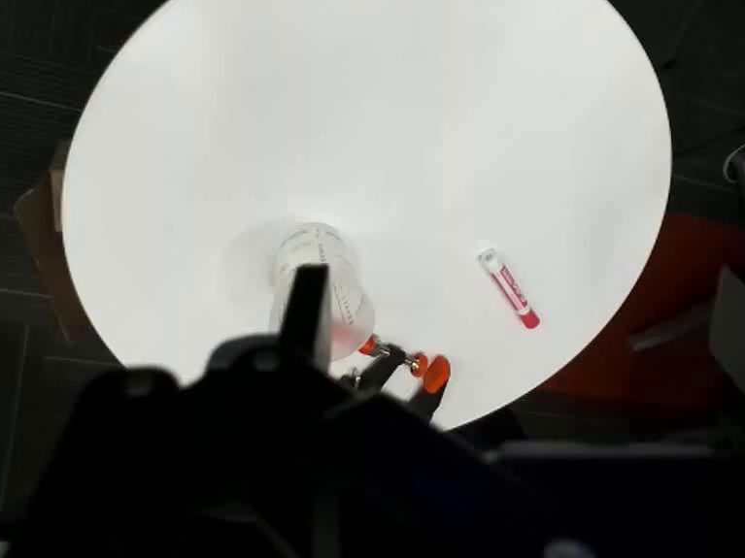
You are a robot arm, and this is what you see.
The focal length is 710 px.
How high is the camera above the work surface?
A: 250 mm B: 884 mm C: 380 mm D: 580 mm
D
